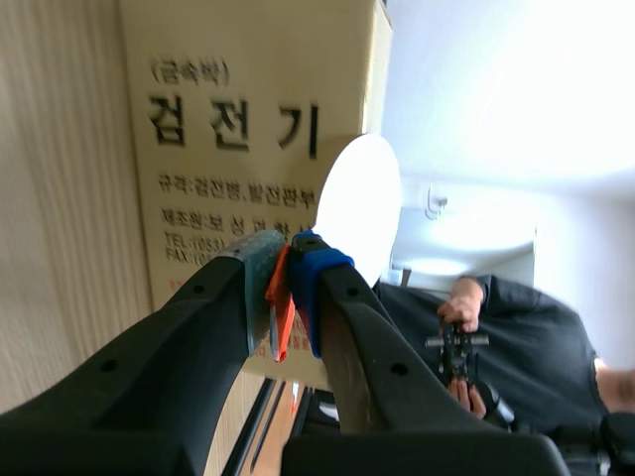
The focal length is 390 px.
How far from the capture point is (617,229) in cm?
250.0

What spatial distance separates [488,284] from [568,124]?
1191 millimetres

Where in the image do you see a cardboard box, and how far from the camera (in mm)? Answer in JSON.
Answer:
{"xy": [239, 130], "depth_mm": 149}

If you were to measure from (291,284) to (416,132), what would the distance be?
2.210 metres

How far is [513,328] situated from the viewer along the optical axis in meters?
1.068

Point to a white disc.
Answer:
(357, 208)

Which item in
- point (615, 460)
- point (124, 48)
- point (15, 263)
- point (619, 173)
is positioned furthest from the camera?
point (619, 173)

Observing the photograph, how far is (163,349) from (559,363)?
3.913 feet

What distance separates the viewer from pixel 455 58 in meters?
1.553

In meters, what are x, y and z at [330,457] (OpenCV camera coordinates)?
(0.001, 0.024, 0.041)

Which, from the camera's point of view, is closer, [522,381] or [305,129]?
[305,129]

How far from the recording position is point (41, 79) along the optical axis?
0.123m

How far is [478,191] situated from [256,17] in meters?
2.804

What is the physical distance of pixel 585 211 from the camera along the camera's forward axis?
2557 millimetres

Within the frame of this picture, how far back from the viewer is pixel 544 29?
1338 mm

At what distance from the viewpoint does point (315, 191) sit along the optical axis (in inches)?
6.09

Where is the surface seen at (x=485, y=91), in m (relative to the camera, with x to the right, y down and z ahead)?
(0.726, -0.645, 1.727)

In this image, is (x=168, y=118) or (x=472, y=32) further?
(x=472, y=32)

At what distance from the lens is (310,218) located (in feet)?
0.526
